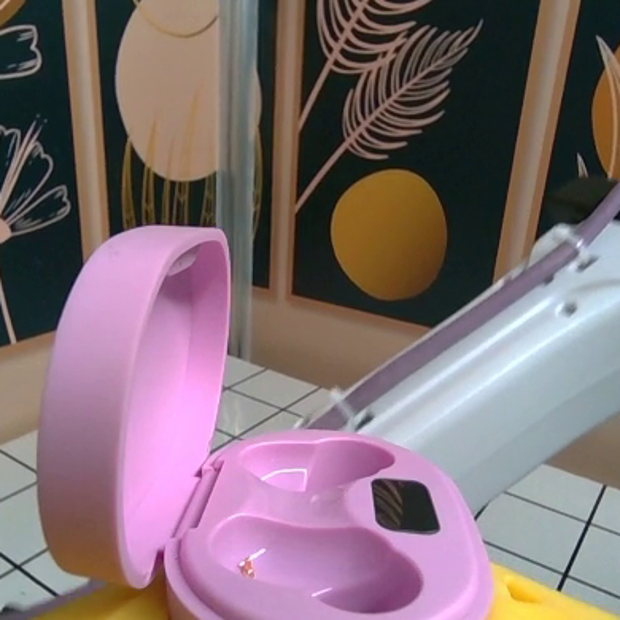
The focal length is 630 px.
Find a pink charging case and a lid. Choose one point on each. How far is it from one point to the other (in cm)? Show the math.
Pink charging case: pixel (321, 555), depth: about 7.9 cm
Lid: pixel (96, 523), depth: about 6.2 cm
Gap across the image: about 2.4 cm
Depth gap = 7.9 - 6.2 = 1.7 cm
Total distance = sqrt(gap across the image^2 + depth gap^2) = sqrt(2.4^2 + 1.7^2) = 2.9 cm
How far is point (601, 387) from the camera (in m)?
0.212
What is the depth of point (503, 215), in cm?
77.5
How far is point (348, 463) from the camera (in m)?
0.108
